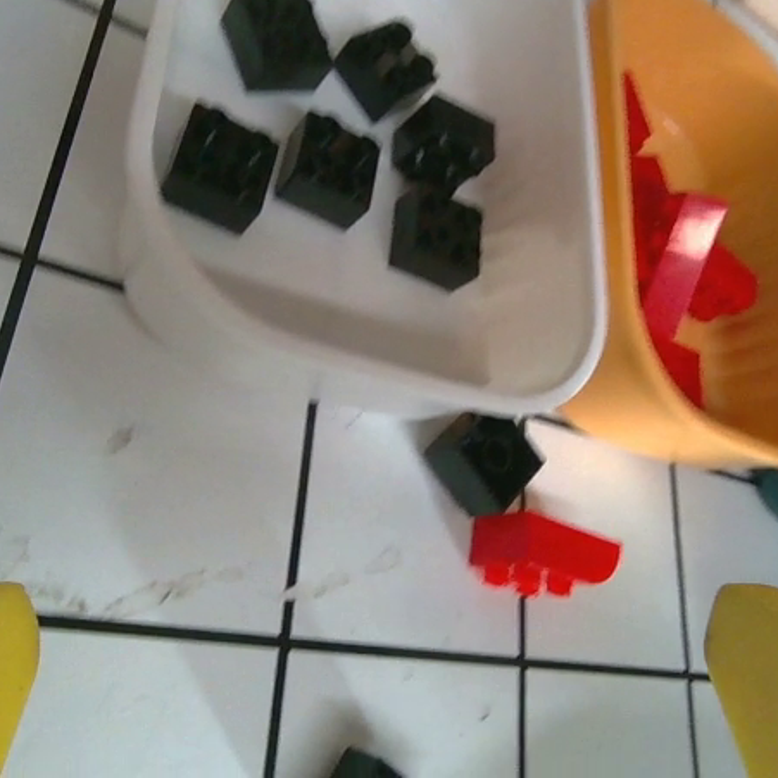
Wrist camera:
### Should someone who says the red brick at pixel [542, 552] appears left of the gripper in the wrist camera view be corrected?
Yes.

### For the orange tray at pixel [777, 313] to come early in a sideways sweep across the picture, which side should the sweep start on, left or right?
Right.

